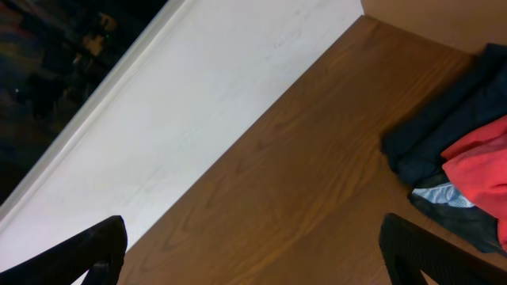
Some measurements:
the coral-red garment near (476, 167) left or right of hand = right
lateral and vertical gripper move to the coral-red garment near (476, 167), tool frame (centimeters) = right 30 / down 10
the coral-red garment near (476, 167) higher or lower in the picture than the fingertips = higher
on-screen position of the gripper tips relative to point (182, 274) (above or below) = above
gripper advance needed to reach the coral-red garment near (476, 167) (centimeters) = 23
